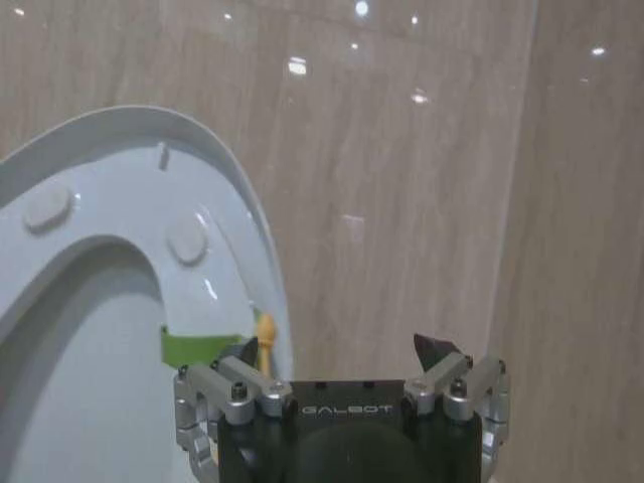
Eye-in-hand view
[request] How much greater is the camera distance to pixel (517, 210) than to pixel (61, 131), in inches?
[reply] 7.8 inches.
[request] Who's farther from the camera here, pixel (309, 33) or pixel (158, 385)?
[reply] Pixel (309, 33).
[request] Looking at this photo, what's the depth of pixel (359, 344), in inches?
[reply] 22.4 inches.
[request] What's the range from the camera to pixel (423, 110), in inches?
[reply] 22.0 inches.
